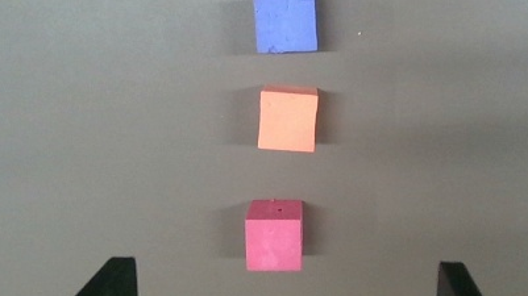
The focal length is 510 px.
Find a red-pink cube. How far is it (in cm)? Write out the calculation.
Position in the image: (273, 220)
Edges: (273, 200), (273, 270)
Span in the image = 270 - 200 = 70 px
True span: about 7.7 cm
Distance = focal length * true span / span in the image = 510 * 7.7 / 70 = 56.1 cm
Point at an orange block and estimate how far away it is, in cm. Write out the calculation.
Position in the image: (287, 108)
Edges: (286, 150), (290, 87)
Span in the image = sqrt((290 - 286)^2 + (150 - 87)^2) = 63 px
True span: about 6.6 cm
Distance = focal length * true span / span in the image = 510 * 6.6 / 63 = 53.4 cm
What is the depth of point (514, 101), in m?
0.59
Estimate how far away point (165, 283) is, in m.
0.62
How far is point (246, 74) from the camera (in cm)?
58.5
